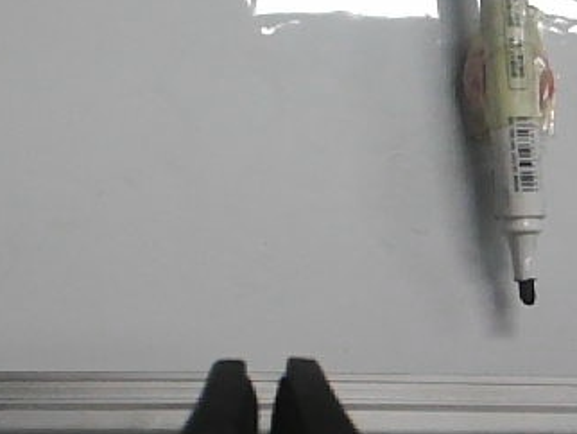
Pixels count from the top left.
How distant is pixel (500, 13) from pixel (226, 309)? Give it in metres. Number only.
0.129
Please report the distance between the lens and pixel (52, 424). Give it in metres. Number only.
0.262
Looking at this photo, what's the depth of pixel (133, 278)? Give it in metres. Number only.
0.278
